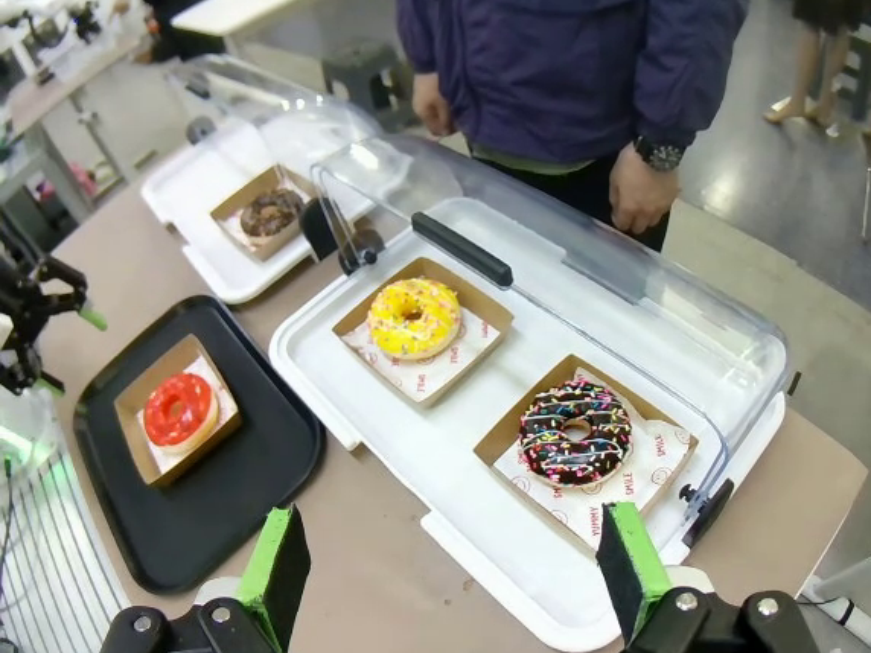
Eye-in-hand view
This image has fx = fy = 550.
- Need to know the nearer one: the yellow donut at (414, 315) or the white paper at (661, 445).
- The white paper.
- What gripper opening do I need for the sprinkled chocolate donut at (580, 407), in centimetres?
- Approximately 9.2 cm.
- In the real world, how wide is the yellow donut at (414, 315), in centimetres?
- Approximately 9.6 cm.
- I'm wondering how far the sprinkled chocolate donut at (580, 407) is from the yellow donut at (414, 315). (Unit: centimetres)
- Approximately 20.2 cm.
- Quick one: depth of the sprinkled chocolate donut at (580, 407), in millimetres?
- Approximately 454 mm.
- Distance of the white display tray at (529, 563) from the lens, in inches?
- Approximately 16.4 in.
